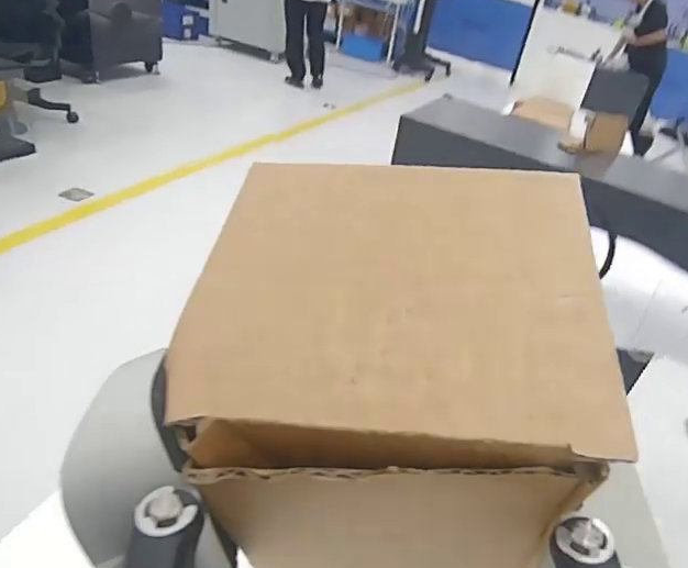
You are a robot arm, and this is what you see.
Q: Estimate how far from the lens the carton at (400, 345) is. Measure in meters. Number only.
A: 0.09
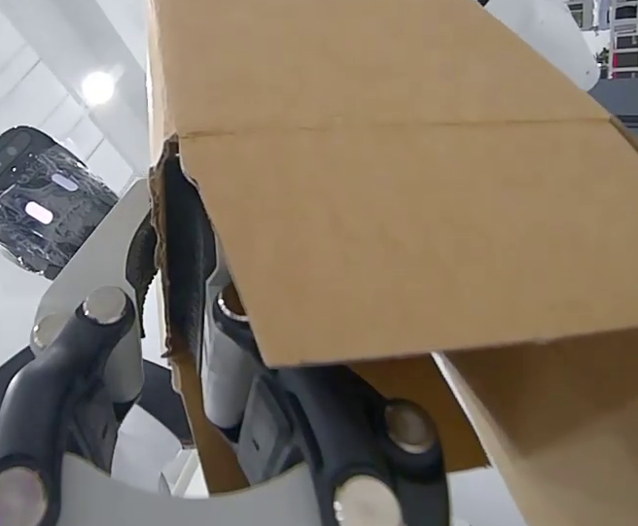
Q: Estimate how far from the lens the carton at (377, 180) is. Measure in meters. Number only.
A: 0.09
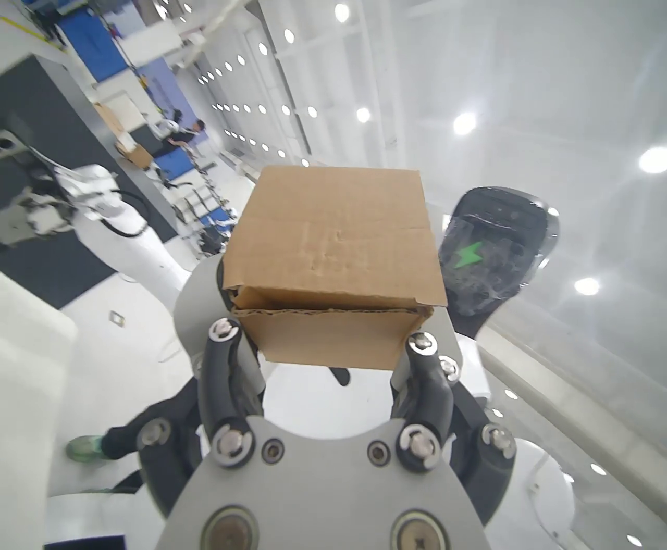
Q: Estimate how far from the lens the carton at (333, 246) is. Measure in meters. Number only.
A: 0.09
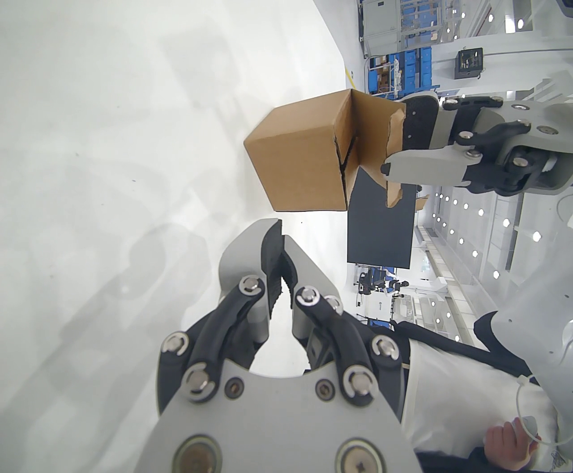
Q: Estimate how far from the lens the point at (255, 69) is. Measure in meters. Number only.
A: 0.20
